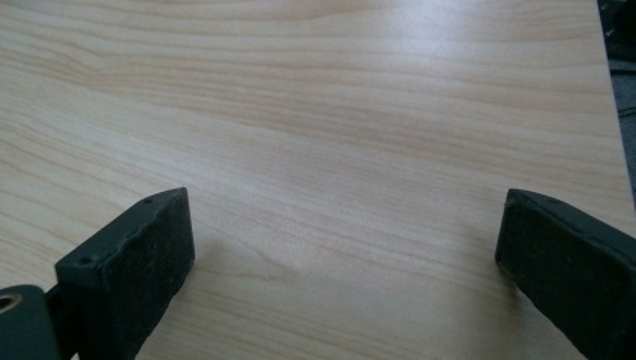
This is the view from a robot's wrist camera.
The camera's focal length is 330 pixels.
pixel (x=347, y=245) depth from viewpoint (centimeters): 10.1
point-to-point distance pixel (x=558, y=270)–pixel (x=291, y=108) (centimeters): 9.6
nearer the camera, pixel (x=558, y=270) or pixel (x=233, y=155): pixel (x=558, y=270)
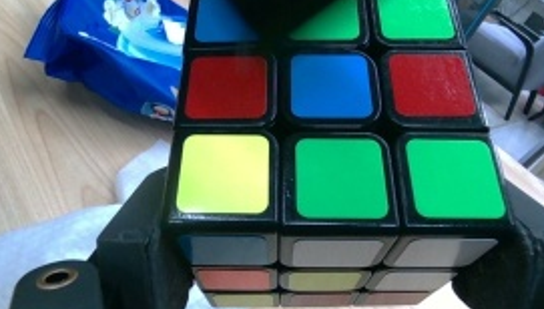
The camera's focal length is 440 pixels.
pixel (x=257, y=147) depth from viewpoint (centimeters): 7.7
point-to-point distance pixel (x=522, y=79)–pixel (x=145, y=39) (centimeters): 312.2
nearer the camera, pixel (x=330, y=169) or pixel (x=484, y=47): pixel (x=330, y=169)
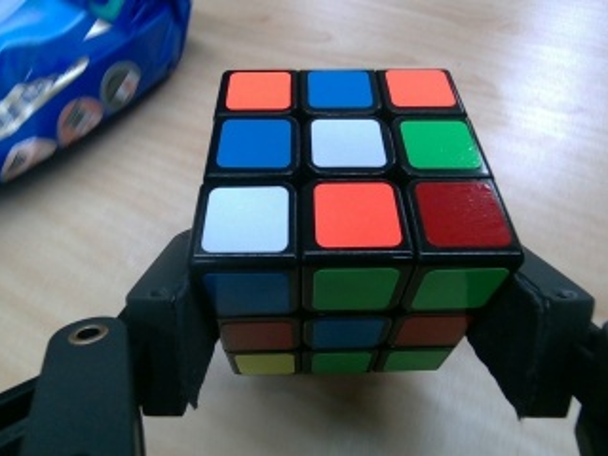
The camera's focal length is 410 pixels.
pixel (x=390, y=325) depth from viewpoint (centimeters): 8.0
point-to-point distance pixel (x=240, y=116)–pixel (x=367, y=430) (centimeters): 9.1
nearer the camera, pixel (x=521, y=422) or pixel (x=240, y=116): pixel (x=240, y=116)
